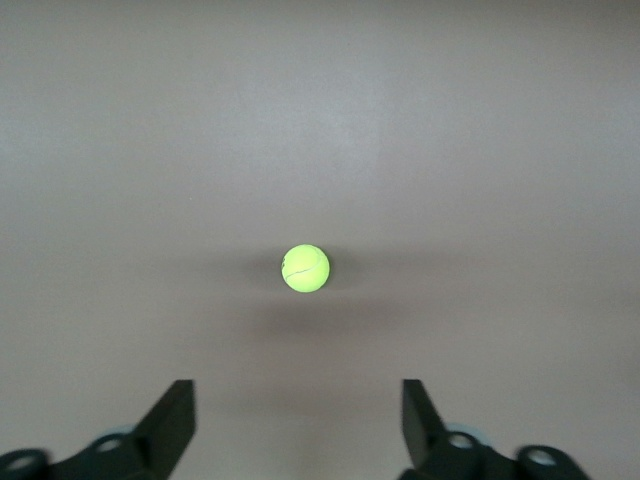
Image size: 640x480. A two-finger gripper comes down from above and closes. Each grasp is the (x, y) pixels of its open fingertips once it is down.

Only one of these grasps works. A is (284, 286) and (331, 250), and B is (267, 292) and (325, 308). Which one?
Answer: A

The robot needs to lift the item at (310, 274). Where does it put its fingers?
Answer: [[276, 258], [335, 274]]

